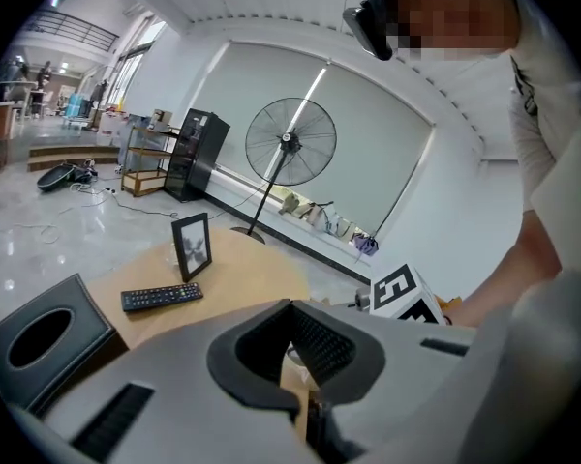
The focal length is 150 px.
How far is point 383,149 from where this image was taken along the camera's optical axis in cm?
160.2

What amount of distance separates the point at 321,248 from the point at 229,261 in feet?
5.271

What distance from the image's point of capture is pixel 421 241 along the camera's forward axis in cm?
167.4

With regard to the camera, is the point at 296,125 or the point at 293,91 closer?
the point at 296,125

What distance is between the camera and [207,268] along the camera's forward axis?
39.7 cm

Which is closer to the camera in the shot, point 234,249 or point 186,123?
point 234,249

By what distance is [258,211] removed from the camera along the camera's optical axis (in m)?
1.452

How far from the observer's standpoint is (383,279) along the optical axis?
0.161m

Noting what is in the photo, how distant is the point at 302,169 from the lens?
1.248 m

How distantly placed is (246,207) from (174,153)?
3.753ft

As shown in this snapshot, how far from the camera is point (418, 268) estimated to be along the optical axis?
1.780 metres

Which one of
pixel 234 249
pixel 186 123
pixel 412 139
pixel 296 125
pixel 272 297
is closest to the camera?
pixel 272 297

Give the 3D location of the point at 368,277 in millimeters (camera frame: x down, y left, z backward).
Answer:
(690, -1156, -1976)

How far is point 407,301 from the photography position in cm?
10.4

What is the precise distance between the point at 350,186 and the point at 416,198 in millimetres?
927

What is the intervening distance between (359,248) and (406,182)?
117.9 cm

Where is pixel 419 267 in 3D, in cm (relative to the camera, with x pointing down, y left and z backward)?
(55.5, -196.5, -177.2)

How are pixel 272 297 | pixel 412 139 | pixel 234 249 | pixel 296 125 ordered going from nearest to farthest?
pixel 272 297 → pixel 234 249 → pixel 296 125 → pixel 412 139

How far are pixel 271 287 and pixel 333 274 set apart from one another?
1552mm

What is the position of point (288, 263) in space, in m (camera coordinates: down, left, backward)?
(0.140, 0.011, -0.639)

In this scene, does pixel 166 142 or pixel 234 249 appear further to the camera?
pixel 166 142

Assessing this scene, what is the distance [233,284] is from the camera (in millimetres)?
395

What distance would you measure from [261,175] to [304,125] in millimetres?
587
